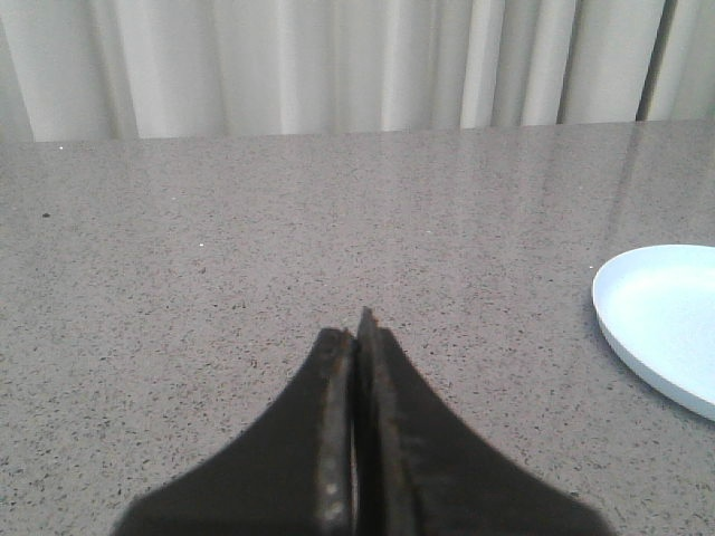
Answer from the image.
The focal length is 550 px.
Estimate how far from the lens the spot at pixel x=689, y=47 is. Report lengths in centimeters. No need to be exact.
Approximately 72 centimeters.
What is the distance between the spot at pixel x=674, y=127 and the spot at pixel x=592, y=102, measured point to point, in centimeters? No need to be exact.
Approximately 11 centimeters.
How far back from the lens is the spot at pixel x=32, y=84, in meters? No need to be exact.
Approximately 0.65 meters.
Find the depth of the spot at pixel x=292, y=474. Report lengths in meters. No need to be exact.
Approximately 0.07 meters.
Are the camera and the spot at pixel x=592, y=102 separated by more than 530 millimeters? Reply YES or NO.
YES.
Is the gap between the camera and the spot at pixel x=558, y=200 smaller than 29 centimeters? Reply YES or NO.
NO.
